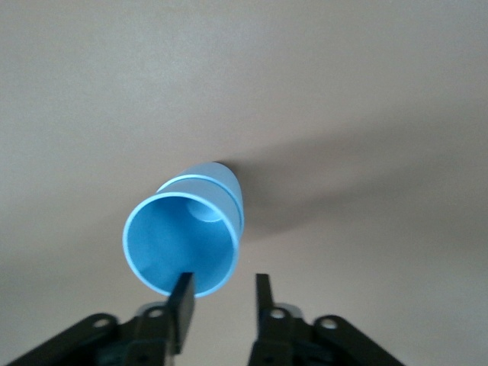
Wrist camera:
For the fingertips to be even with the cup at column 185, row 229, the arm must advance 12.9 centimetres.
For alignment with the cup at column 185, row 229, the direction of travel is left.
